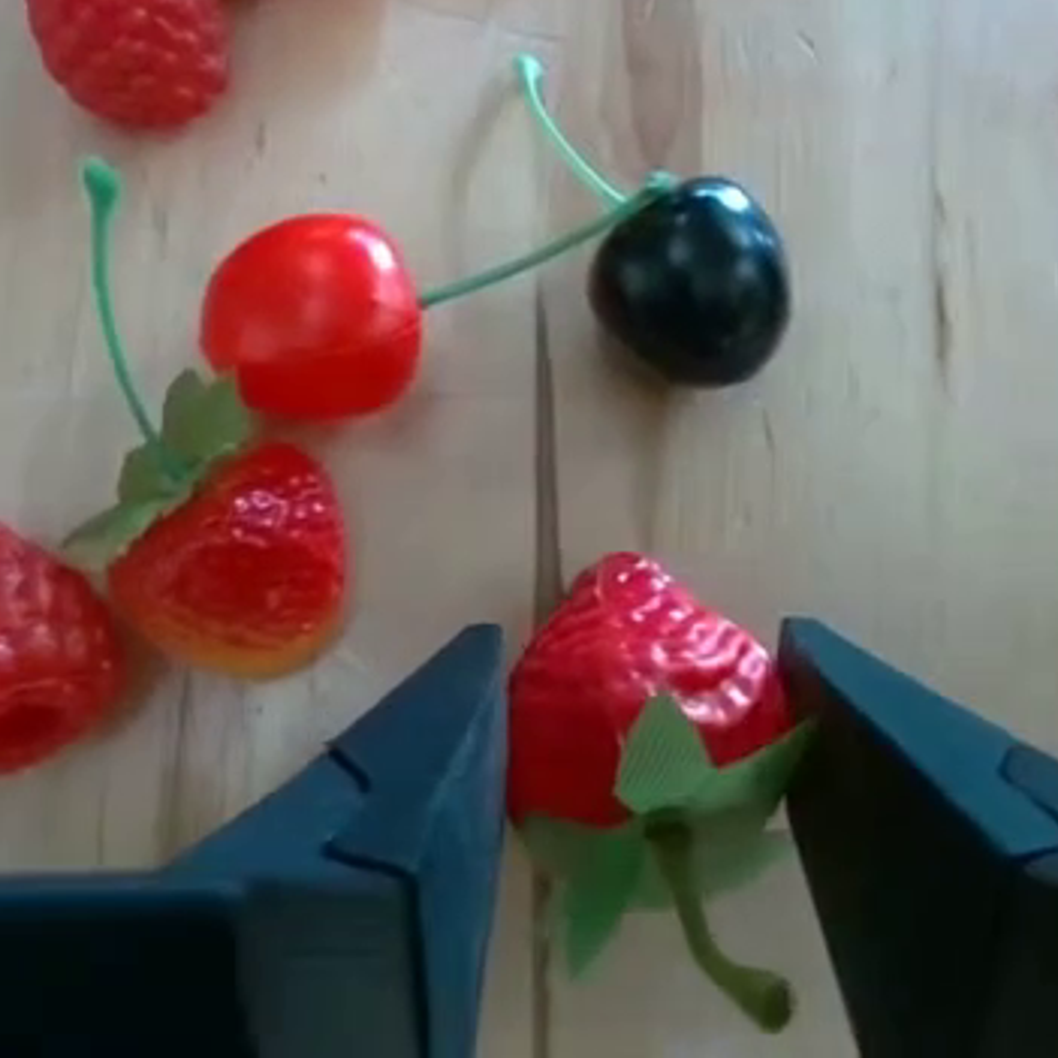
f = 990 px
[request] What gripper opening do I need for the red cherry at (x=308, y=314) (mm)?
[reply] My estimate is 24 mm.
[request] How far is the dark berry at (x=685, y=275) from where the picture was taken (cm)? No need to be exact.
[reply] 11 cm or so.
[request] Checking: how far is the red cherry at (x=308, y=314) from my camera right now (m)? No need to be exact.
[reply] It's about 0.11 m away.
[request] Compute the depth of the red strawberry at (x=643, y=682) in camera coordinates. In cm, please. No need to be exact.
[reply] 10 cm from the camera.
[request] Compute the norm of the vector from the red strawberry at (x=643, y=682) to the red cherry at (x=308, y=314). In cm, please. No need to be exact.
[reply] approx 5 cm
